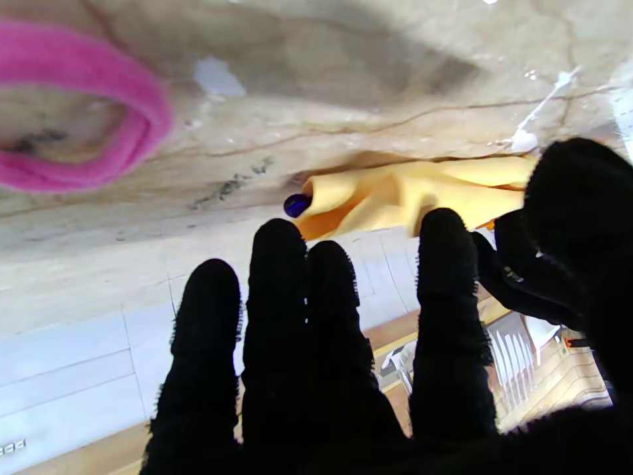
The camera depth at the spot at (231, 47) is 63 millimetres.
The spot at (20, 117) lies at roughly 68 millimetres from the camera.
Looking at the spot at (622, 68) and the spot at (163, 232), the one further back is the spot at (163, 232).
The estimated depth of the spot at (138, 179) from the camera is 103 millimetres.
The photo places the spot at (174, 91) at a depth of 71 millimetres.
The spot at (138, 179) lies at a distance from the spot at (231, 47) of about 55 millimetres.
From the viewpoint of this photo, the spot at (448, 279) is 113 millimetres away.
